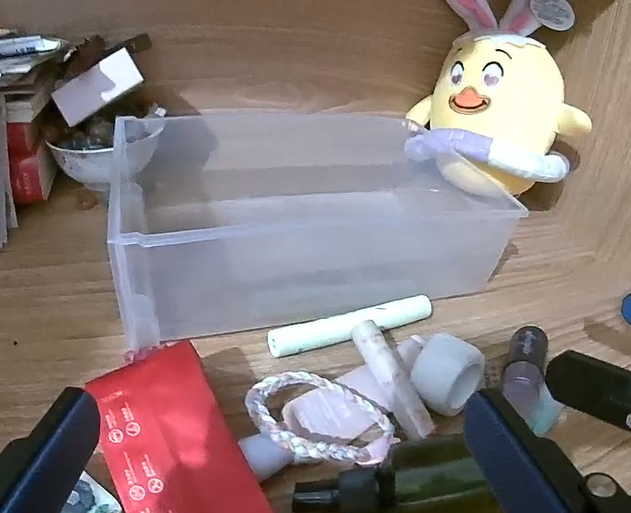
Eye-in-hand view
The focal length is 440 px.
Say the depth of the surface at 501,195. 29.3 centimetres
Which is further into the scene, the surface at 572,234 or the surface at 214,422? the surface at 572,234
Not the pixel distance, the real one: how far is the surface at 501,195 from the surface at 214,422? 24.3 centimetres
What margin of depth does the surface at 218,193 have over the surface at 69,260? 8.2 centimetres
Which is farther away in this picture, the surface at 232,469 or the surface at 292,190? the surface at 292,190
How far do you reckon the surface at 232,469 is from the surface at 292,190? 26.8 centimetres
